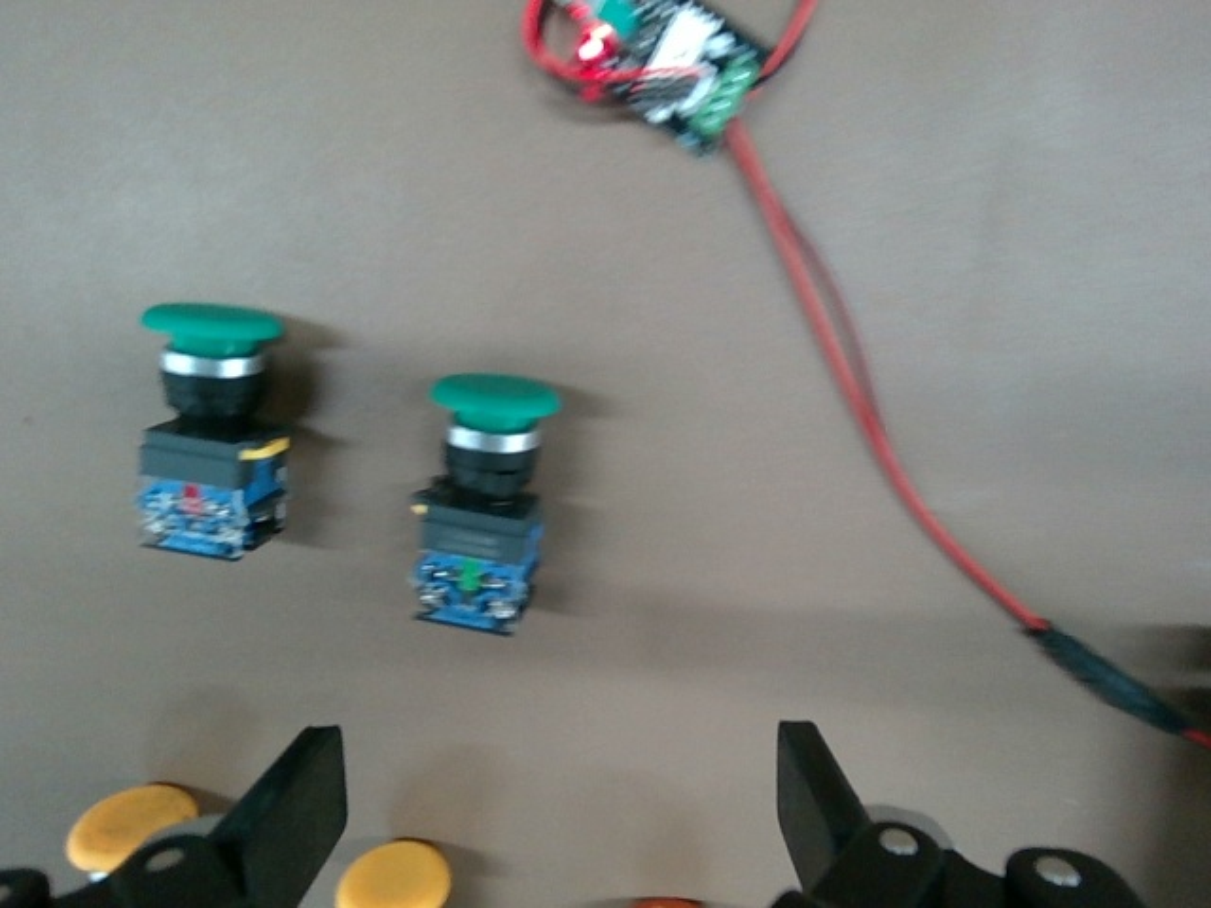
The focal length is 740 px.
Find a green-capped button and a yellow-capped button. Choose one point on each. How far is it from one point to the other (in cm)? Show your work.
Green-capped button: at (209, 330), depth ≈ 21.8 cm
Yellow-capped button: at (402, 874), depth ≈ 26.6 cm
Difference across the image ≈ 19.5 cm
Depth difference = 26.6 - 21.8 = 4.8 cm
Total distance = √(difference across the image² + depth difference²) = √(19.5² + 4.8²) = 20.1 cm
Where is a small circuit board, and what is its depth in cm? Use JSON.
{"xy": [704, 61], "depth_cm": 20.8}
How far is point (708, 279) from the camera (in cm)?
23.1
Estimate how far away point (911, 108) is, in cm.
21.7
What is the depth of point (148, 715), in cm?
28.0
